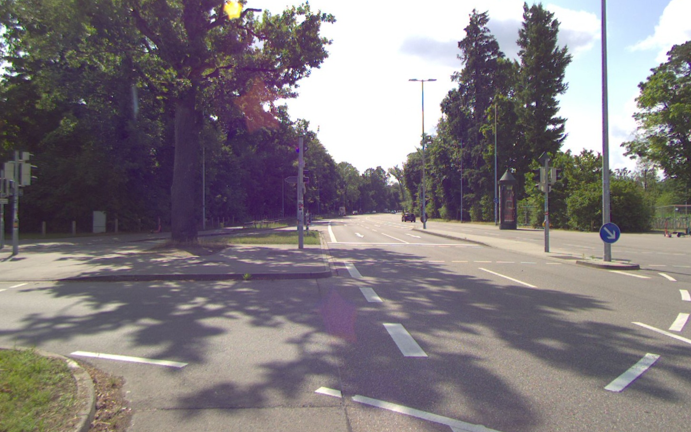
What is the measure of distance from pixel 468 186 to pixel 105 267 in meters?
67.3

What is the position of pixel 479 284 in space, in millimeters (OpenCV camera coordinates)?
(2636, 1293, 9497)

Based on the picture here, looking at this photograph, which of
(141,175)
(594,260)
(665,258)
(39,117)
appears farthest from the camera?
(39,117)

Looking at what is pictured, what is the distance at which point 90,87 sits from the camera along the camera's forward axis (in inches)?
1119

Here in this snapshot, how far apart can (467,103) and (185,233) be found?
213ft

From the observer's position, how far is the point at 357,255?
14620mm

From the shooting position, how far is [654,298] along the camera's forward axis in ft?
27.4

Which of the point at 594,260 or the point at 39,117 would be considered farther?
the point at 39,117

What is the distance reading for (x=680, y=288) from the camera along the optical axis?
952 centimetres

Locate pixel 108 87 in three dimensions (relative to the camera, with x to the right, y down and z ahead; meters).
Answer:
(-15.12, -7.84, 28.70)

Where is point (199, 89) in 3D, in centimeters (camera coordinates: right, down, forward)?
(-599, -498, 1876)

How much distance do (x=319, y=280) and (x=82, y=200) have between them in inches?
1003

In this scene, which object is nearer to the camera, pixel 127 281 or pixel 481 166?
pixel 127 281

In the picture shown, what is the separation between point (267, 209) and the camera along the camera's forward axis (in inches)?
2668

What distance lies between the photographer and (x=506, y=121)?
59288 mm

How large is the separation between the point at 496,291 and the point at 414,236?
16.0m

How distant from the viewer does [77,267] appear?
1147 centimetres

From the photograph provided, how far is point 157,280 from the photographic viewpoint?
9.97 metres

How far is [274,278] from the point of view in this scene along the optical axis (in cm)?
1019

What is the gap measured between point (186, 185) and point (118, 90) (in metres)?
17.5

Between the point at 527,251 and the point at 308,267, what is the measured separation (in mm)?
9334

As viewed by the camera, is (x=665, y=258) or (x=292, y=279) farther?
(x=665, y=258)

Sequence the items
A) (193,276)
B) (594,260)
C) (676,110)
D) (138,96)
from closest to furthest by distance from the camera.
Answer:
(193,276), (594,260), (138,96), (676,110)
